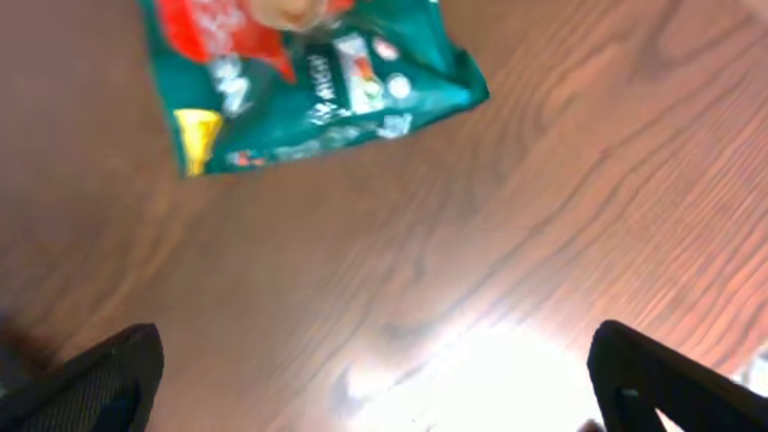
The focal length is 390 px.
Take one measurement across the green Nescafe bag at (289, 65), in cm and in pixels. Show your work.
Actual size ≈ 21.1 cm
Opposite edges: (160, 92), (444, 34)
Apparent size = √((444 - 160)² + (92 - 34)²) = 290 px
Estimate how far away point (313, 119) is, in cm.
24.9
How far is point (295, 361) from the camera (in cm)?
33.8
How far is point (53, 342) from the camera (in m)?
0.335
